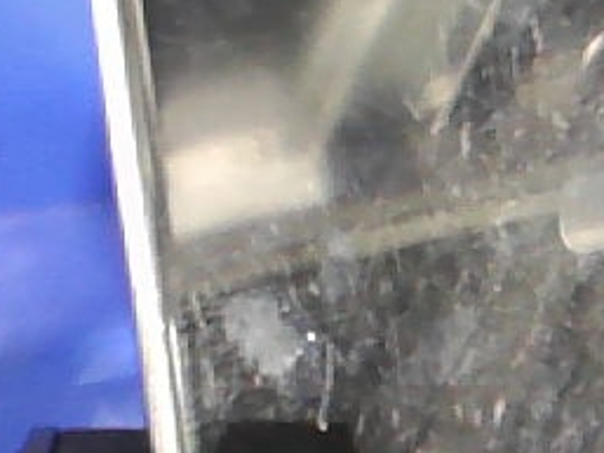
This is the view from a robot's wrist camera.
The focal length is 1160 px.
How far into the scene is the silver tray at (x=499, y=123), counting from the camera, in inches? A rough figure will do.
7
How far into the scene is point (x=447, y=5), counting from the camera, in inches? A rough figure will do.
7
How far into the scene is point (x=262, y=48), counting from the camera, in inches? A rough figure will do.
7
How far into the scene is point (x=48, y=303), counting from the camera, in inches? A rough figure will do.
23
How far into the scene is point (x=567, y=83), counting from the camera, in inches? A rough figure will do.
7
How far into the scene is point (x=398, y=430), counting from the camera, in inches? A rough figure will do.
6
